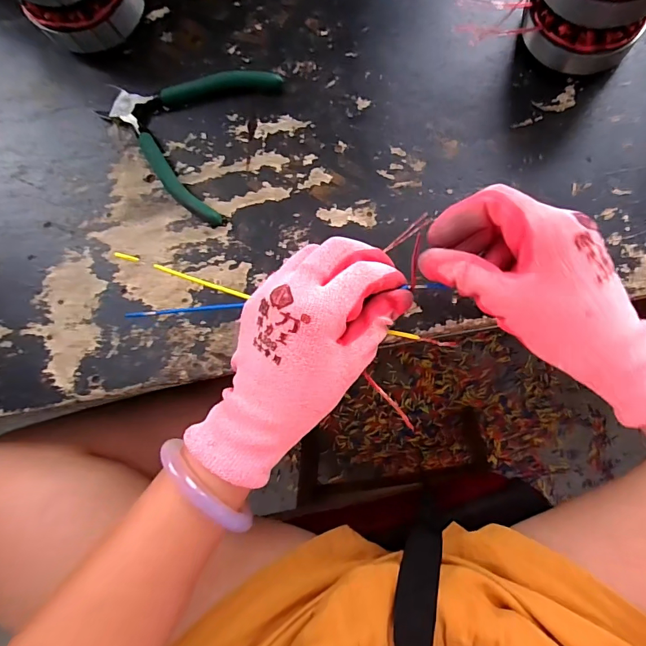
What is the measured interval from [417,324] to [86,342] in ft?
0.84

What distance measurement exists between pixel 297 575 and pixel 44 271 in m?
0.34

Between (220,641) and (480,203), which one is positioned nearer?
(480,203)

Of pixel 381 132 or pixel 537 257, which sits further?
pixel 381 132

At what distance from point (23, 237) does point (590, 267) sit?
1.359 ft

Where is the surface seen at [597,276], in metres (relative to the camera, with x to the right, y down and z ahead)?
(0.136, -0.023, 0.192)

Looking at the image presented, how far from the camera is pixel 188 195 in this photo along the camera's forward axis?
0.35m

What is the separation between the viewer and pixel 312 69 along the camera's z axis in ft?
1.15

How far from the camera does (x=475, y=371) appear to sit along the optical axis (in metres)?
0.82

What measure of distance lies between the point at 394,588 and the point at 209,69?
17.74 inches

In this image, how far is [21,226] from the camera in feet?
1.24

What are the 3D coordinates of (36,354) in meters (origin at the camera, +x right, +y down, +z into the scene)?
(-0.215, 0.022, 0.361)

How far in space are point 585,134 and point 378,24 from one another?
0.19 metres

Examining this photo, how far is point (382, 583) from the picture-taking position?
0.35 metres

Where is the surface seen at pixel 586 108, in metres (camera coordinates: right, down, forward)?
(0.208, -0.170, 0.303)

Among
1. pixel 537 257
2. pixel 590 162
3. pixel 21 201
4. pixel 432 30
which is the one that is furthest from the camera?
pixel 21 201

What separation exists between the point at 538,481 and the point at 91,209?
848 mm

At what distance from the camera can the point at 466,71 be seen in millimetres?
327

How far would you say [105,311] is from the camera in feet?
1.17

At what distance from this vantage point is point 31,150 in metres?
0.38

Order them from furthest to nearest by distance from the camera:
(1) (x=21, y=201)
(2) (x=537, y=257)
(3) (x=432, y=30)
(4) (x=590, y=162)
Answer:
(1) (x=21, y=201) > (3) (x=432, y=30) > (4) (x=590, y=162) > (2) (x=537, y=257)

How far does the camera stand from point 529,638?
0.31 m

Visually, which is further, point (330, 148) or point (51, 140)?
point (51, 140)
